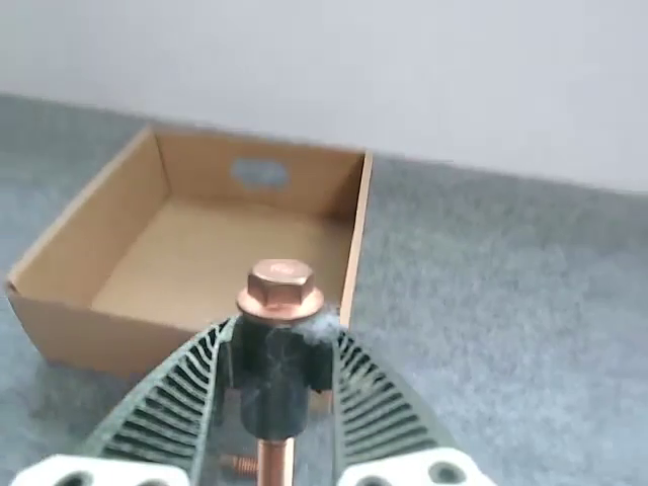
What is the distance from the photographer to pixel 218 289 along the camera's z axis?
0.34 meters

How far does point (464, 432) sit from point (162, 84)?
436 millimetres

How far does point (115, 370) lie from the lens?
0.913 ft

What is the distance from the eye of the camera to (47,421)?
0.848 feet

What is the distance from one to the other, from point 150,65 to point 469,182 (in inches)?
13.77

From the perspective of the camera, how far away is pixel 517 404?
26.8 cm

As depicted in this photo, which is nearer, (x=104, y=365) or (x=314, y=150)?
(x=104, y=365)

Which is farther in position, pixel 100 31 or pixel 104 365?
pixel 100 31

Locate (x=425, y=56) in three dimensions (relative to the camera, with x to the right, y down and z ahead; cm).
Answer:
(9.7, -15.9, 41.3)

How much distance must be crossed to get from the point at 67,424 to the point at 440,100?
0.39 m

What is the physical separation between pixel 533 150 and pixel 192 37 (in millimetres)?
347

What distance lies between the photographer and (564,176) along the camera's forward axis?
0.45 meters

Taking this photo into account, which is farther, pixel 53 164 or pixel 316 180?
pixel 53 164

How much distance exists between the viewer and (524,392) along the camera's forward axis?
0.27 m

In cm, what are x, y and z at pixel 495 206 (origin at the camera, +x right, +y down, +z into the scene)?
(16.5, -2.7, 42.8)

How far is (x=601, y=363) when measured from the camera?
11.40 inches

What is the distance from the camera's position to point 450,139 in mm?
453
